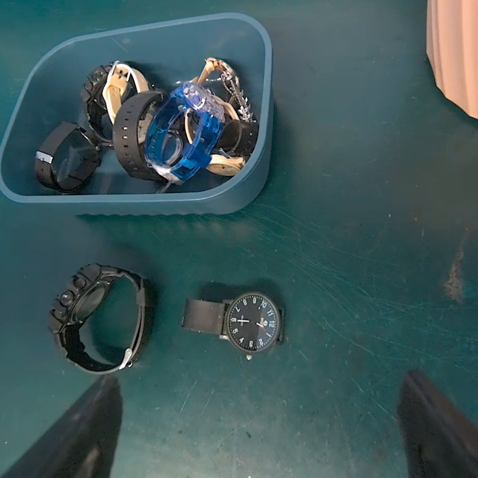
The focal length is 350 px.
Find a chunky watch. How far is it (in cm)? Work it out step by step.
Position in the image: (246, 321)
Edges: (200, 300), (283, 339)
Apparent span = √((283 - 200)² + (339 - 300)²) = 92 px
Actual span ≈ 6.7 cm
Distance = focal length × actual span / apparent span = 350 × 6.7 / 92 = 25.5 cm
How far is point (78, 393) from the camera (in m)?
0.280
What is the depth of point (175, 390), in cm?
26.3
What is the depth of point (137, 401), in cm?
26.6
